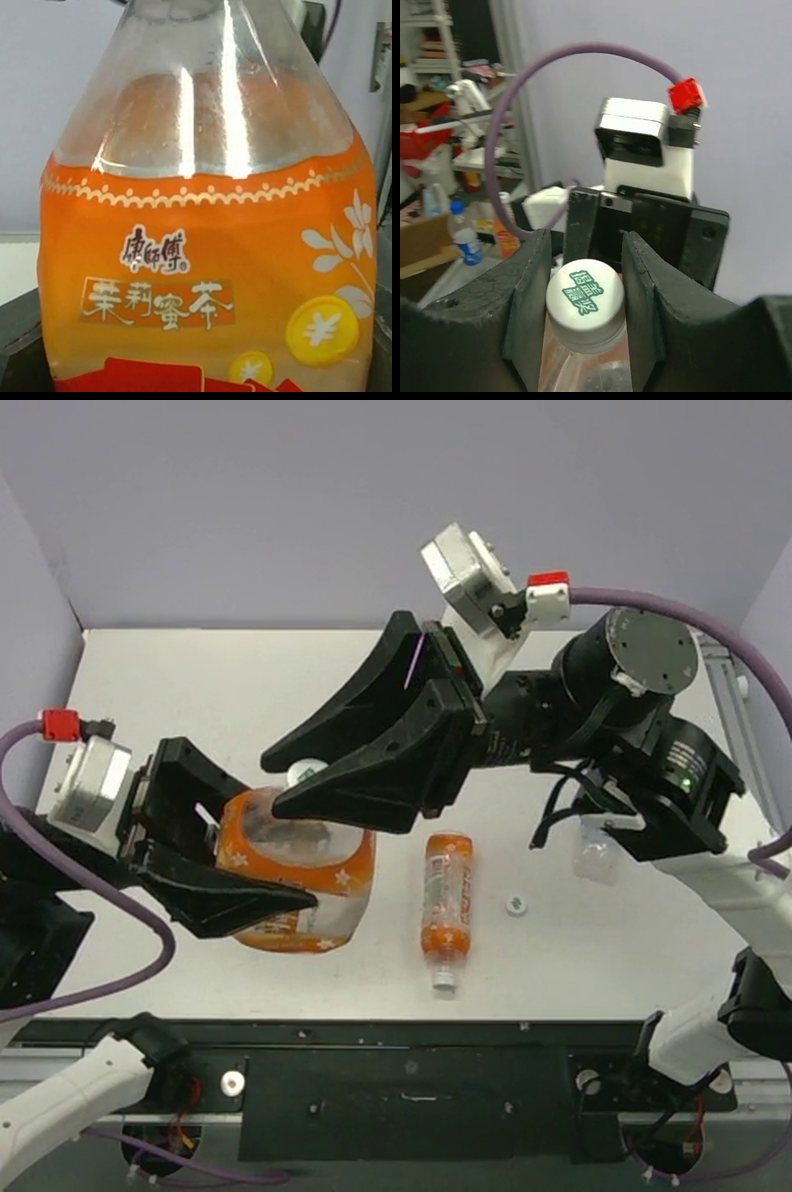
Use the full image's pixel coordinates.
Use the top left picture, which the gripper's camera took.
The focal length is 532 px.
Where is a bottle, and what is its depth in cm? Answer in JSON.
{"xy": [205, 257], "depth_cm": 7.9}
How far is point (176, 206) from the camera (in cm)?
8.1
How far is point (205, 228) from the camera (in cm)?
8.0
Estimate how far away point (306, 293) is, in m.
0.083
